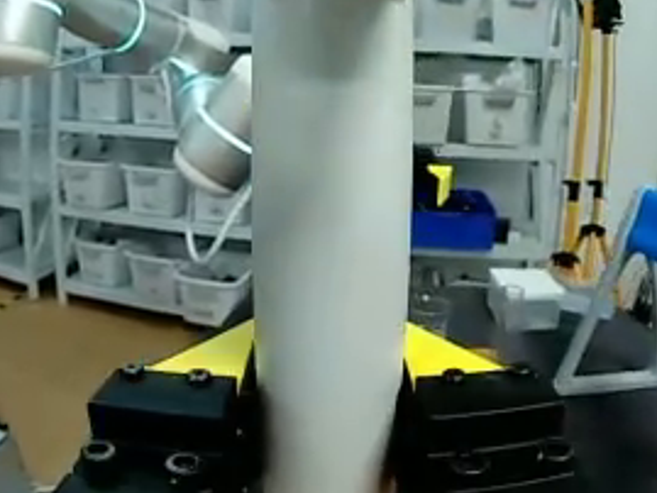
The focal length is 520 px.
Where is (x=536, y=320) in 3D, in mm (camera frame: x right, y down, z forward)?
(333, 132, 788)

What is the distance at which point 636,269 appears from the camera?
252.3cm

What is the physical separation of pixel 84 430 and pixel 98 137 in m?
1.728

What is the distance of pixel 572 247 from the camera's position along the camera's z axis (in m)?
1.972

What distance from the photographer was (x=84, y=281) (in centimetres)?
248.6

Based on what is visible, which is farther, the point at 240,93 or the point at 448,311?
the point at 448,311

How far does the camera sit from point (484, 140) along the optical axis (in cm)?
195.7

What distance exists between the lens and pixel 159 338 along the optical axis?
227.6 centimetres

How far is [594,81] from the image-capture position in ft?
7.420

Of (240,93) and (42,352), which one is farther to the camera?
(42,352)

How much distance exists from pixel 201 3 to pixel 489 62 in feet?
4.474

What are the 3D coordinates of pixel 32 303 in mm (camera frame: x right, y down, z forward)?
(-1548, 374, 2412)

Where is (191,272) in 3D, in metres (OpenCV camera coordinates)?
(-0.618, 0.130, 2.299)

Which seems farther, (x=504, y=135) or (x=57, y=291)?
(x=57, y=291)

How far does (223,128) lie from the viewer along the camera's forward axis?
23.00 inches

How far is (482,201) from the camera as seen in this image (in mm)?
2331

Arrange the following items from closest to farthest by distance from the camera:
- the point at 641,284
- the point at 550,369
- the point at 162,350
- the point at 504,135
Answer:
the point at 550,369 < the point at 504,135 < the point at 162,350 < the point at 641,284

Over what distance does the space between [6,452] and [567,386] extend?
1187 mm

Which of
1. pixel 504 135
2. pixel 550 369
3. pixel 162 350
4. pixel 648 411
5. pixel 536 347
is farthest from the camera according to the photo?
pixel 162 350

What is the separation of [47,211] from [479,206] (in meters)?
2.303

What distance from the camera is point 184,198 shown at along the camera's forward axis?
237.6 centimetres

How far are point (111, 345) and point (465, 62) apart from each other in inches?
82.36

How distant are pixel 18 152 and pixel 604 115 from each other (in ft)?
10.953
